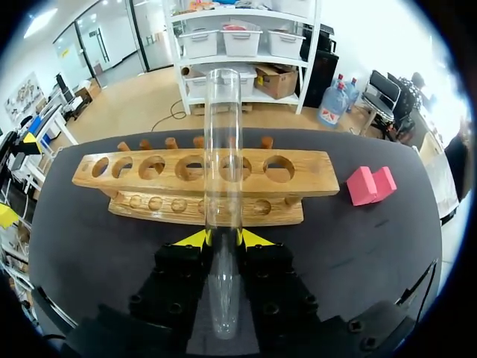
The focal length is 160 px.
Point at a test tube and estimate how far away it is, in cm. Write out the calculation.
Location: (222, 126)
Endpoints: (204, 203), (241, 203)
Span in the image = 241 − 204 = 37 px
Actual span ≈ 2.2 cm
Depth = focal length × actual span / span in the image = 160 × 2.2 / 37 = 9.5 cm
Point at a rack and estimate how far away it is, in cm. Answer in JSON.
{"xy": [258, 97], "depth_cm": 133.4}
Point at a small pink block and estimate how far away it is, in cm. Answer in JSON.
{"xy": [363, 190], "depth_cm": 14.8}
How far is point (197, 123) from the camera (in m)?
1.43
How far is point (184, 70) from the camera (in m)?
1.06
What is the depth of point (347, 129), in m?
1.35
